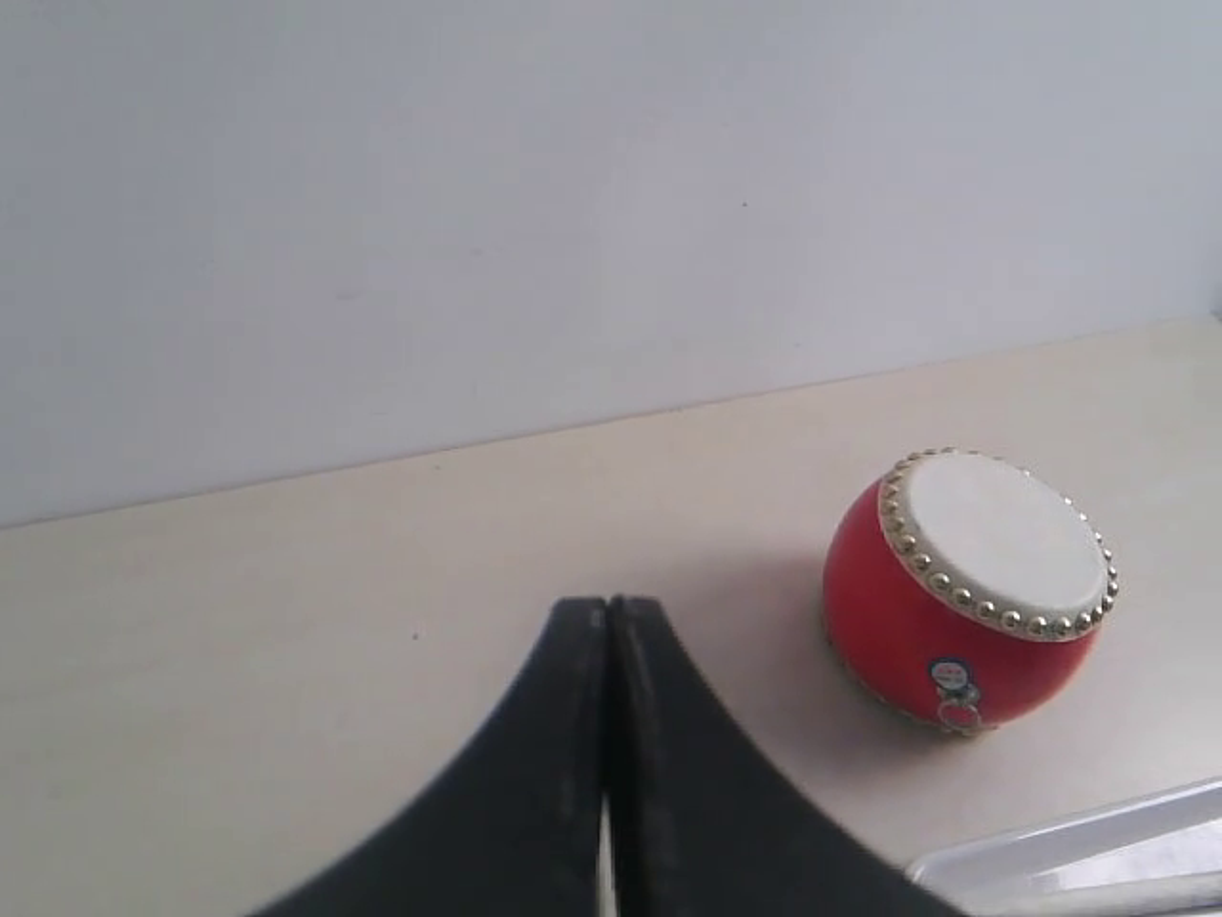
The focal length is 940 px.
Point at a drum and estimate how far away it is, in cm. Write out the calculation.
Location: (896, 591)
Opposite edges: (887, 703), (1038, 477)
Size in the image = sqrt((1038 - 887)^2 + (703 - 477)^2) = 272 px
Physical size: about 14.9 cm
Distance = focal length * physical size / size in the image = 940 * 14.9 / 272 = 51.5 cm
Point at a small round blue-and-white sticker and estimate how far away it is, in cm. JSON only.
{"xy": [949, 677], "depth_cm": 46.7}
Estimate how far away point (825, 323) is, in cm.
68.9
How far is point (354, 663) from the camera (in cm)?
47.5
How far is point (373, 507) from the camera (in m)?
0.554
